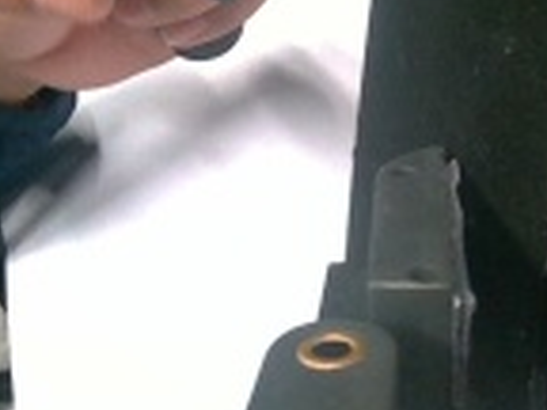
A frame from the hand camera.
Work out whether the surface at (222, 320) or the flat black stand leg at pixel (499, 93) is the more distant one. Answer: the surface at (222, 320)
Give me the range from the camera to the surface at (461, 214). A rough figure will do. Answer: 9cm
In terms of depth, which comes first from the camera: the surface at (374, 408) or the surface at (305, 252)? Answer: the surface at (374, 408)
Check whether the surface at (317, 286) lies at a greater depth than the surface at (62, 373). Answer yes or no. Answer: no
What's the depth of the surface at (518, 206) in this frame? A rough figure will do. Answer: 8cm
